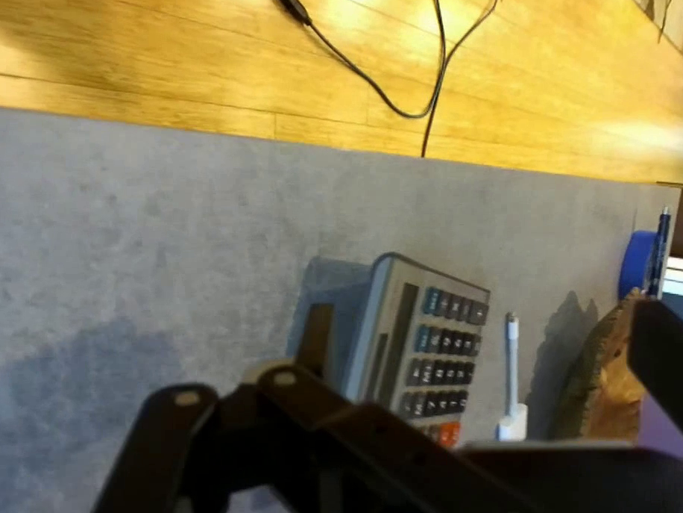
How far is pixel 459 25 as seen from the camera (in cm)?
156.0

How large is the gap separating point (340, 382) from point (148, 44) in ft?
2.792

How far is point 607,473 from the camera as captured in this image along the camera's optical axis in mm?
86

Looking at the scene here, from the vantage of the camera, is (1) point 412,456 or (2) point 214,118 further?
(2) point 214,118

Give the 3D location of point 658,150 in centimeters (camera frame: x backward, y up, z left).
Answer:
(-358.6, 72.2, -215.4)

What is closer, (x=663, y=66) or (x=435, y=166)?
(x=435, y=166)

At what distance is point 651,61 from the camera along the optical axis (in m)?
3.100

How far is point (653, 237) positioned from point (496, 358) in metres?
0.355

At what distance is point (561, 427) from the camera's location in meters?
0.465

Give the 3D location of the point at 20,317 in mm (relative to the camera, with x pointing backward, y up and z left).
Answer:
(-145, -16, 81)

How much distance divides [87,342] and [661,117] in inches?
162.17

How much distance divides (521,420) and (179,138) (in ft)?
1.160

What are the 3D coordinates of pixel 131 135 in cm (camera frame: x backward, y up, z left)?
(-15.9, 3.4, 5.9)

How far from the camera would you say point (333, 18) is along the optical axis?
3.948 feet

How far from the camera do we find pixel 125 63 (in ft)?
2.943

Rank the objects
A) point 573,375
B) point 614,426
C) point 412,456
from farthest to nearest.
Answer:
point 573,375
point 614,426
point 412,456

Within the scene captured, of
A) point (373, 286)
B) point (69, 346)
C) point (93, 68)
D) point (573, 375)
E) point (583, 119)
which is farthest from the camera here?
point (583, 119)

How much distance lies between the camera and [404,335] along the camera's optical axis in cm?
24.9

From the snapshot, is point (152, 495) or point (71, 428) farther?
point (71, 428)

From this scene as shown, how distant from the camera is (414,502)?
2.95 inches

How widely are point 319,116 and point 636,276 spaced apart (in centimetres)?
80.2

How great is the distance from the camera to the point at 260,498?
22.1 cm
